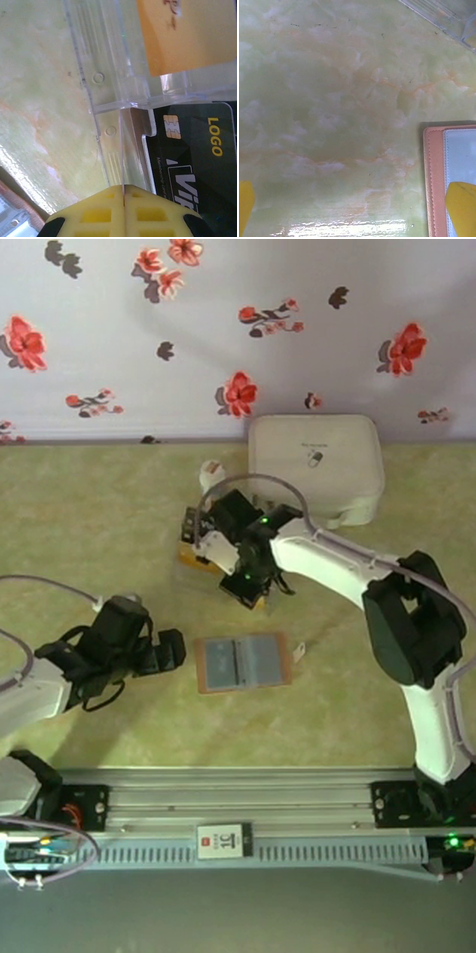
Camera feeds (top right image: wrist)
Distance of the card holder at column 472, row 158 from the lens?
a) 617 millimetres
b) 164 millimetres
c) 318 millimetres
b
Could you estimate how far the spot at pixel column 456, row 8 is from the camera?
a) 86 millimetres
b) 184 millimetres
b
What's the depth to the spot at pixel column 308, row 49?
a) 134 millimetres
b) 193 millimetres
a
So how far away from us is the spot at pixel column 405, row 187 in this picture?
a) 279 millimetres
b) 945 millimetres
c) 151 millimetres
d) 513 millimetres
c
how far the spot at pixel column 255, row 130 from the card holder at column 472, row 158
a) 168 millimetres
b) 38 millimetres
c) 79 millimetres
d) 18 millimetres
a
